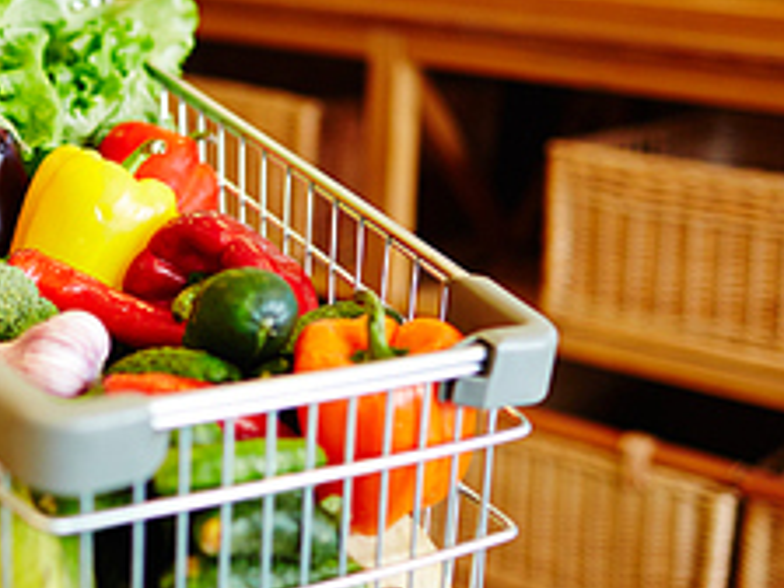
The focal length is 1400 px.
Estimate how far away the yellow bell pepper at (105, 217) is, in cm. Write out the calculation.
Edge pixels: (38, 167), (177, 216)
Real span ≈ 11.8 cm
Span in pixels = sqrt((177 - 38)^2 + (216 - 167)^2) = 147 px
Depth = focal length * real span / span in pixels = 1400 * 11.8 / 147 = 112.4 cm
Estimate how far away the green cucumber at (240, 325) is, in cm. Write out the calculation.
Edge pixels: (186, 318), (297, 318)
Real span ≈ 7.1 cm
Span in pixels = 297 - 186 = 111 px
Depth = focal length * real span / span in pixels = 1400 * 7.1 / 111 = 89.5 cm
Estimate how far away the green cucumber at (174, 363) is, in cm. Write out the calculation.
Edge pixels: (111, 364), (241, 376)
Real span ≈ 8.2 cm
Span in pixels = sqrt((241 - 111)^2 + (376 - 364)^2) = 131 px
Depth = focal length * real span / span in pixels = 1400 * 8.2 / 131 = 87.6 cm
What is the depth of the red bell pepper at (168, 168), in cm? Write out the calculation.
Edge pixels: (109, 130), (218, 207)
Real span ≈ 11.8 cm
Span in pixels = sqrt((218 - 109)^2 + (207 - 130)^2) = 133 px
Depth = focal length * real span / span in pixels = 1400 * 11.8 / 133 = 124.2 cm
